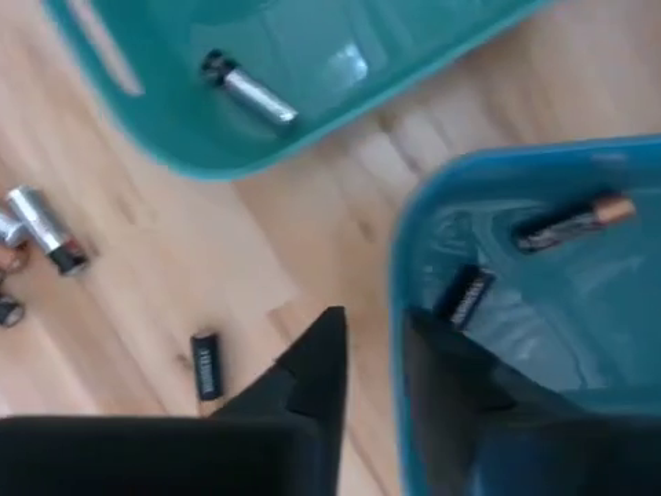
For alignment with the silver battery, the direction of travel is left.
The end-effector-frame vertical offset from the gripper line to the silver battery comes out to 5.7 cm up.
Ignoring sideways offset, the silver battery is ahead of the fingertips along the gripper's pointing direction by 12.4 cm.
